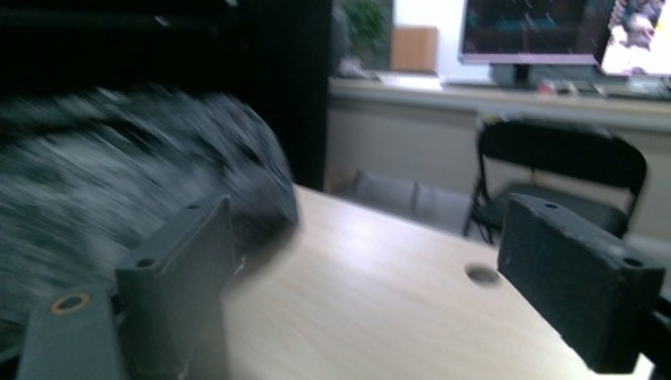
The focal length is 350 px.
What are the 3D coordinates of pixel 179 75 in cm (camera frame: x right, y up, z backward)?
(-66.8, 49.2, -147.4)

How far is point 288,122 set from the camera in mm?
1748

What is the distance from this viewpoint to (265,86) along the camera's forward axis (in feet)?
5.605

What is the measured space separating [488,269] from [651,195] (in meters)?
1.215

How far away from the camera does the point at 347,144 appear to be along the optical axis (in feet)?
6.822

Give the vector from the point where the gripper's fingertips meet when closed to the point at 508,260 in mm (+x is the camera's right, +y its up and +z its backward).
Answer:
(42, -14, 13)

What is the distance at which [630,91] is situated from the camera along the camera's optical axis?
4.638ft

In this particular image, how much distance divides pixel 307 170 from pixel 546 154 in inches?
44.42

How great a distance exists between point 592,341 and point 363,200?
87.35 inches

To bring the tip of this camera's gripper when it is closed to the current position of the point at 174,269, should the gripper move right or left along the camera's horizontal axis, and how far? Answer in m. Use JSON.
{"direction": "left", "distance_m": 0.040}

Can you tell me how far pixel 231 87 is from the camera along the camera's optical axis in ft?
5.782

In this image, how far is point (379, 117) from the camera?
1897 mm

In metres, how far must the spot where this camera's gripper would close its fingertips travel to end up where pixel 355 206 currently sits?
0.626

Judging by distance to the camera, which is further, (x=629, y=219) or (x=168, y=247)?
(x=629, y=219)

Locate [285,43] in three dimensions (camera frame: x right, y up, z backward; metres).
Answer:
(-0.227, 0.673, -1.581)

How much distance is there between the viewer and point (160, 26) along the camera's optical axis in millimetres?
1323

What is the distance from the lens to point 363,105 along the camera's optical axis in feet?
6.302

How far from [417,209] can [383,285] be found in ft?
5.581

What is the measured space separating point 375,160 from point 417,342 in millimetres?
1648

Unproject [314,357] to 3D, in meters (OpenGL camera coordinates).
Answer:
(-0.024, -0.194, -0.397)

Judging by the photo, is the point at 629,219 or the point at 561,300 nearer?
the point at 561,300

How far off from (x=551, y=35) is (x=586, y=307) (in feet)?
6.128

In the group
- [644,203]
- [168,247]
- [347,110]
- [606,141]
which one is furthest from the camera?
[347,110]

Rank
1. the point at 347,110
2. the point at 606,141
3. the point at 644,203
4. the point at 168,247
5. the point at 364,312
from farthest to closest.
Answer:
the point at 347,110 > the point at 644,203 > the point at 606,141 > the point at 364,312 > the point at 168,247

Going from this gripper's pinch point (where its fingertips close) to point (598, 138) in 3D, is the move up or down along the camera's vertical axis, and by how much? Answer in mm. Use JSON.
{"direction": "up", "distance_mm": 139}

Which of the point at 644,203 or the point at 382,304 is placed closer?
the point at 382,304

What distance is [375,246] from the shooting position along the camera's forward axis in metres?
0.602
